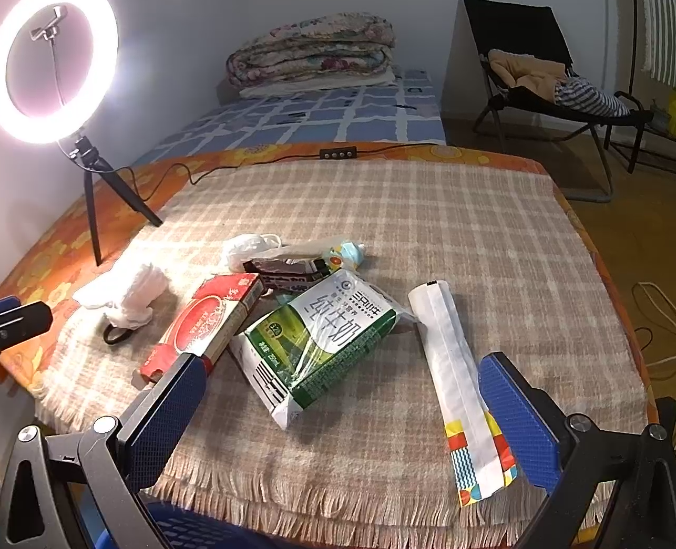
Distance of the point at (176, 234) relative to the point at (174, 95)? The real-world distance between the point at (174, 95) and the point at (176, 234) is approximately 97.1 centimetres.
Where in the image can you see a green milk pack? (Use "absent" if it's out of view.) (318, 342)
So is the point at (132, 272) further from the camera than 40 centimetres, would you say? (yes/no) No.
